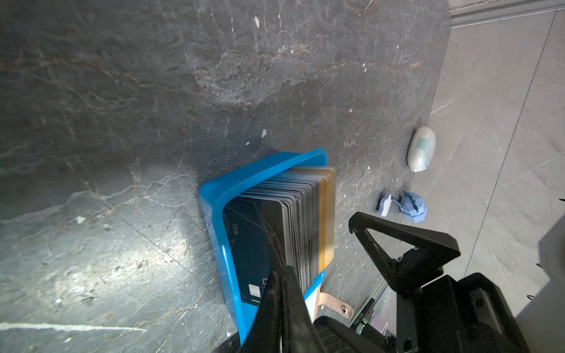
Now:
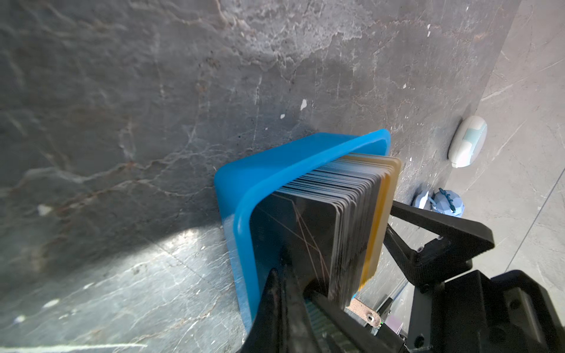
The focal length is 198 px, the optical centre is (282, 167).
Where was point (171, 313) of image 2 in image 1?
[166, 302]
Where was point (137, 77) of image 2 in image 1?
[143, 127]
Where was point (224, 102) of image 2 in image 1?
[202, 137]
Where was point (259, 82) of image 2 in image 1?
[227, 121]
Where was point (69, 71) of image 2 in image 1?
[101, 129]
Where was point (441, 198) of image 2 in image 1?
[406, 200]
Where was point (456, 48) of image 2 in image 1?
[395, 76]
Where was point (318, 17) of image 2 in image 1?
[268, 73]
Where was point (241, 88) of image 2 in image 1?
[214, 127]
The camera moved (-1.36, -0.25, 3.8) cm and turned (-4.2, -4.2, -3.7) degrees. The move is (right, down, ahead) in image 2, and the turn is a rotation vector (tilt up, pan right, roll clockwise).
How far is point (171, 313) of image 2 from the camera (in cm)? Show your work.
Same point in image 1: (166, 302)
Lens distortion: small, but non-square pixels can throw off triangulation
Estimated depth ~ 10.3 cm
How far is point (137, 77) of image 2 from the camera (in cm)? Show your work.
Same point in image 1: (143, 127)
Lens distortion: small, but non-square pixels can throw off triangulation
Estimated depth ~ 6.5 cm
